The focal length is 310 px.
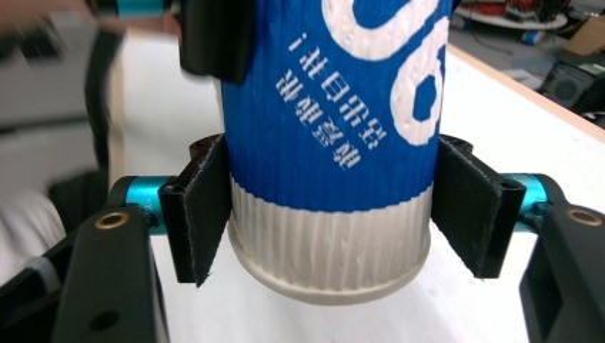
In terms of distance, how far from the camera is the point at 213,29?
7.9 centimetres

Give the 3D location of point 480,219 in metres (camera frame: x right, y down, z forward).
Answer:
(0.047, 0.013, 0.082)

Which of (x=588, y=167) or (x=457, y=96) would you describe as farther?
(x=457, y=96)

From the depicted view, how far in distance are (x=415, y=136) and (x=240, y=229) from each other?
0.059 m

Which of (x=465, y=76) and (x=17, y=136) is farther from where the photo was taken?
(x=17, y=136)

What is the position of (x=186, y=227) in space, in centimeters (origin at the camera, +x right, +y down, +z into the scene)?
(-2.9, 1.4, 7.7)

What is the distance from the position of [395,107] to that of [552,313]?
58 mm

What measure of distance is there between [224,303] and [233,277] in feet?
0.060

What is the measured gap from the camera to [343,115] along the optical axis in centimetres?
7.4

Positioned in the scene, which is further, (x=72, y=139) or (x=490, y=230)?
(x=72, y=139)

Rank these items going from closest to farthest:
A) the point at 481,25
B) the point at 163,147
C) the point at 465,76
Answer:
the point at 163,147 < the point at 465,76 < the point at 481,25

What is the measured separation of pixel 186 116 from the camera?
0.350m

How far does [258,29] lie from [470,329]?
220mm

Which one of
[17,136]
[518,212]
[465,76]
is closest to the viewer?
[518,212]

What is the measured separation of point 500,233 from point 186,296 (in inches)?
7.55

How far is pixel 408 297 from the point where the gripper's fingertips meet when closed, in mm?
144

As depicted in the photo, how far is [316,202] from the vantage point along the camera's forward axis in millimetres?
82

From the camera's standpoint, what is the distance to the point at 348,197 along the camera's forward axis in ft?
0.266

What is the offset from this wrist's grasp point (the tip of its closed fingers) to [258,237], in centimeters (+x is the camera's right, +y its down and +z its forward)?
(-2.2, 1.3, -2.1)

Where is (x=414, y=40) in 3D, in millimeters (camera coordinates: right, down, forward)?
(26, -30, 71)

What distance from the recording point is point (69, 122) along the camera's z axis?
1.331 metres

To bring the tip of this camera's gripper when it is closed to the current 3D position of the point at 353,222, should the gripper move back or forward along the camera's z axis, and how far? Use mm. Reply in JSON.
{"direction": "back", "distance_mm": 29}

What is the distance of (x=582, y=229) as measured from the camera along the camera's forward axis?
6.5 cm

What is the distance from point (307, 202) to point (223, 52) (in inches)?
1.79

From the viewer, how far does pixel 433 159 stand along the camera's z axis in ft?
0.292

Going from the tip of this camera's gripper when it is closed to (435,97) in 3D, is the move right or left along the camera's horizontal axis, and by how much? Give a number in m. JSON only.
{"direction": "right", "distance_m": 0.028}

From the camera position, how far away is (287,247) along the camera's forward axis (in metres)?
0.087
